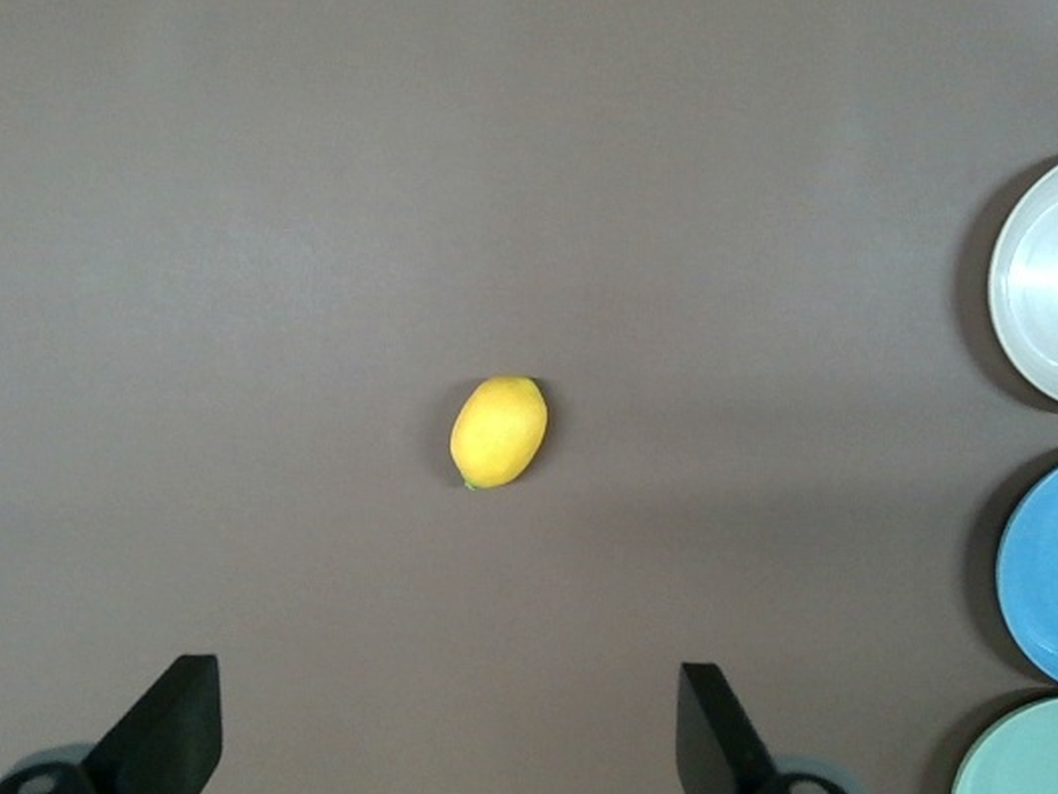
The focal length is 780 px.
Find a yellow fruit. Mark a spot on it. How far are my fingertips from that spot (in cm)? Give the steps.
Where the fingertips would meet: at (450, 701), depth ≈ 16.4 cm
Yellow fruit: at (499, 429), depth ≈ 55.1 cm
Ahead = object depth - fingertip depth = 55.1 - 16.4 = 38.7 cm
Right of the fingertips ≈ 1.1 cm
Down from the fingertips ≈ -4.6 cm
Straight-line distance = √(ahead² + right² + down²) = √(38.7² + 1.1² + (-4.6)²) = 39.0 cm
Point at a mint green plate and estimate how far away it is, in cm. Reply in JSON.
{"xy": [1052, 764], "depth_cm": 60.6}
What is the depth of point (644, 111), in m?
0.583
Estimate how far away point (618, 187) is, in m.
0.589
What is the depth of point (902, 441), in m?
0.601
